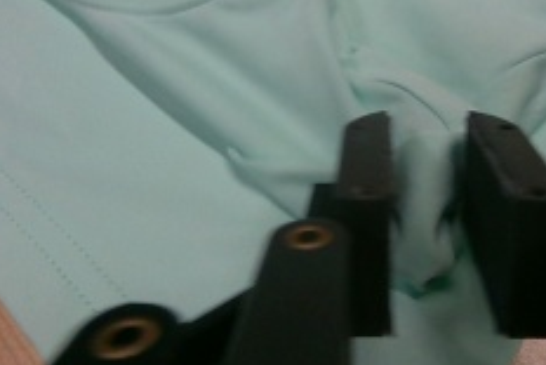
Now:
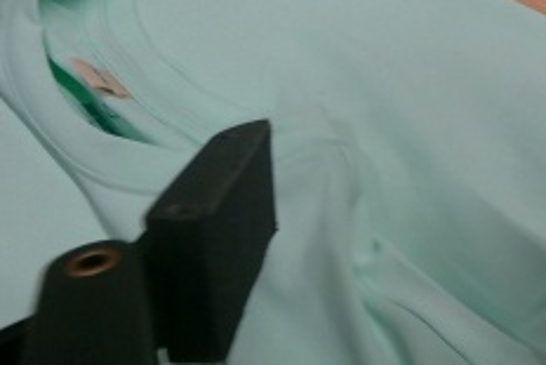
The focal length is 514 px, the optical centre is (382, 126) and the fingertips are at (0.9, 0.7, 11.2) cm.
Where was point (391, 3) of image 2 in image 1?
out of view
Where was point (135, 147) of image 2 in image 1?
out of view
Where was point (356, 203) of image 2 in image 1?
[334, 13]
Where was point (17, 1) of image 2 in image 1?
out of view
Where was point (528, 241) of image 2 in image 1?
[492, 26]
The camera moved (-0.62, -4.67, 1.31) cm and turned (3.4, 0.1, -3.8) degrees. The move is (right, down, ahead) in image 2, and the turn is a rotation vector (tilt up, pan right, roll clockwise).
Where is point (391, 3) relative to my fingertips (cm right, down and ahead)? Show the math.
Match in image 1: out of view, so can't triangulate
Depth by eye ~ 19.4 cm
Right of the camera = (x - centre x) * depth / focal length = (391 - 382) * 19.4 / 514 = 0.3 cm
Down from the camera = (y - centre y) * depth / focal length = (3 - 126) * 19.4 / 514 = -4.6 cm
From the fingertips = (right, down, depth) - fingertips = (0.3, -4.6, 19.4) - (0.9, 0.7, 11.2) = (-0.6, -5.3, 8.2) cm
Between the fingers? no
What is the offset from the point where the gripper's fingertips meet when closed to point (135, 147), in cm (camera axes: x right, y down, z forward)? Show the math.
Match in image 1: out of view, so can't triangulate
Depth by eye ~ 15.3 cm
Right of the camera = (x - centre x) * depth / focal length = (135 - 382) * 15.3 / 514 = -7.4 cm
Down from the camera = (y - centre y) * depth / focal length = (147 - 126) * 15.3 / 514 = 0.6 cm
From the fingertips = (right, down, depth) - fingertips = (-7.4, 0.6, 15.3) - (0.9, 0.7, 11.2) = (-8.3, -0.1, 4.1) cm
Between the fingers? no
